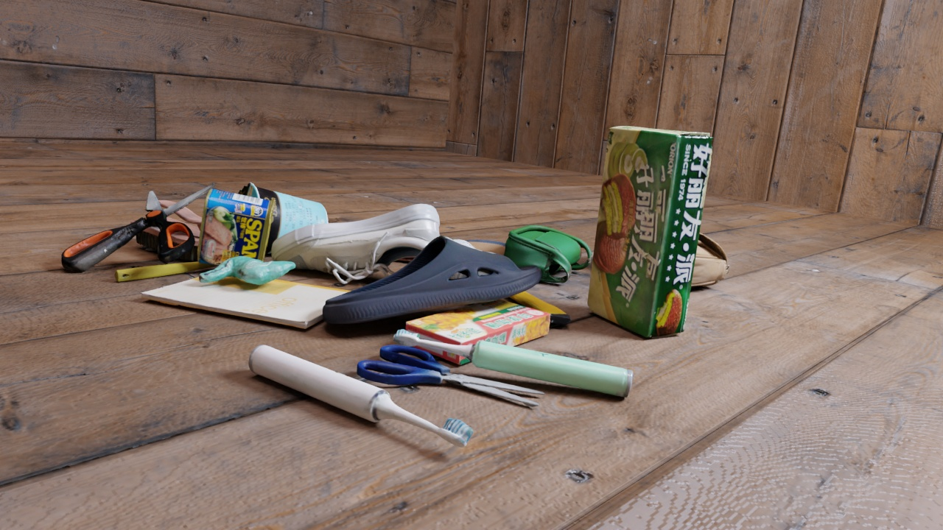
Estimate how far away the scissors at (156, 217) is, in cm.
90.1
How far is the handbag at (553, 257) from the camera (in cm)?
105.5
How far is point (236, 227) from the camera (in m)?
0.864
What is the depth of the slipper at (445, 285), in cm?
76.8
